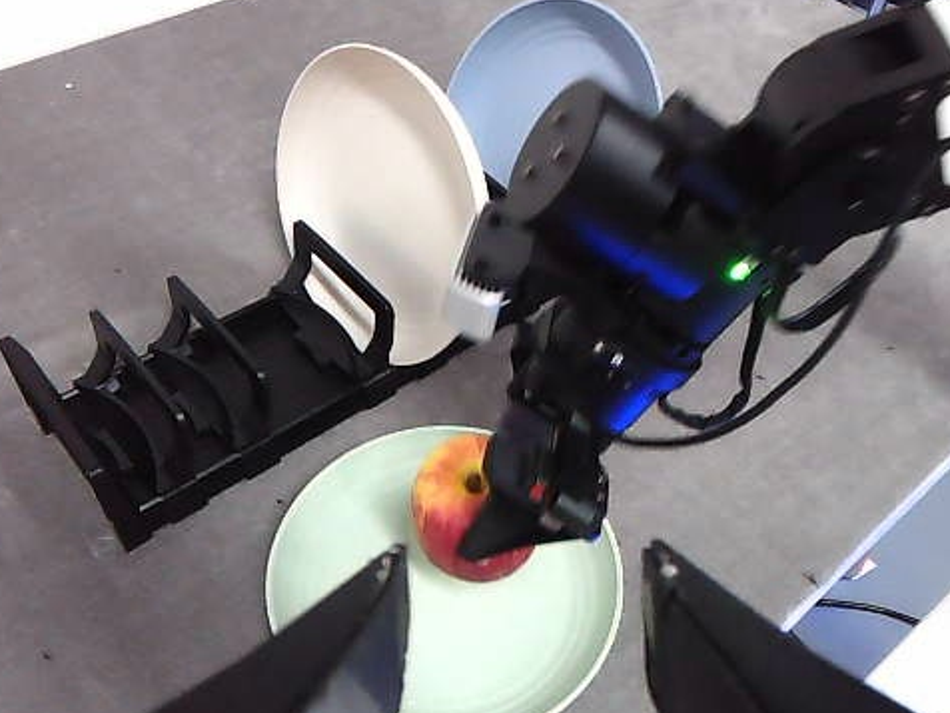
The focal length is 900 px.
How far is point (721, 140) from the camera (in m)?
0.336
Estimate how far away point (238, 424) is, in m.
0.561
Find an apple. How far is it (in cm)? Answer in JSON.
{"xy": [448, 494], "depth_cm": 48.7}
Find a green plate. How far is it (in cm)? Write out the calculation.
Position in the image: (505, 650)
Edges: (326, 470), (571, 699)
Size in the image = √((571 − 326)² + (699 − 470)²) = 335 px
Real size ≈ 19.7 cm
Depth = focal length × real size ÷ size in the image = 900 × 19.7 ÷ 335 = 52.9 cm
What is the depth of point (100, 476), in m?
0.476
